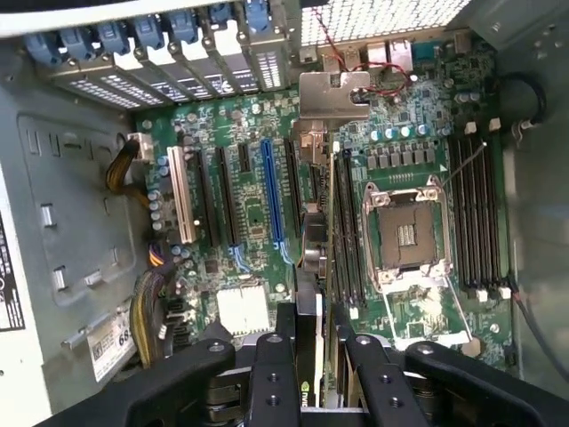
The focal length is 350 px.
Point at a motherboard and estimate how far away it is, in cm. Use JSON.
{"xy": [418, 253], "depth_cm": 31.7}
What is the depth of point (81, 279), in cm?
22.7
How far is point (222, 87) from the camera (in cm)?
28.3
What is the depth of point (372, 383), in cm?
8.3
